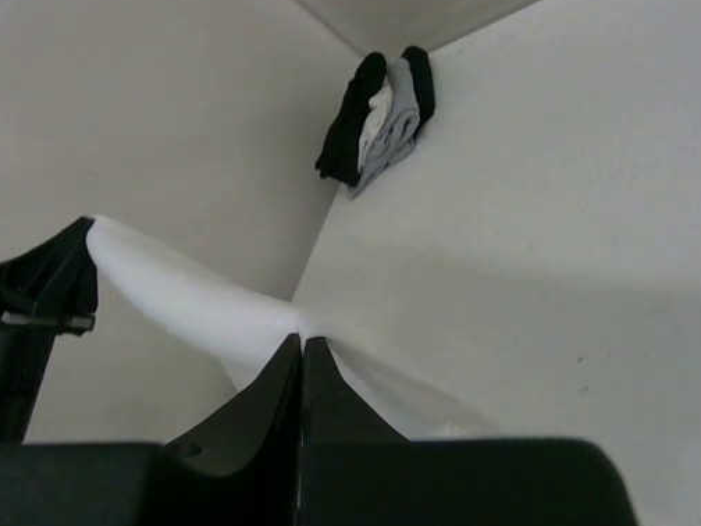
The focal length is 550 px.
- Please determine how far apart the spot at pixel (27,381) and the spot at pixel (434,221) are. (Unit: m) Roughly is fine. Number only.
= 0.48
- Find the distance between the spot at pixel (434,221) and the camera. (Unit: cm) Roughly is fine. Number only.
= 70
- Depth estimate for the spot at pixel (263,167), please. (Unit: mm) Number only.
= 954
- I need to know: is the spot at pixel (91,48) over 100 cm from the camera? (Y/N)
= N
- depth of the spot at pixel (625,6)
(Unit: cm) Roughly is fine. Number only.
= 62
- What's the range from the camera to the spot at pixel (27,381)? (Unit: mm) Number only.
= 435
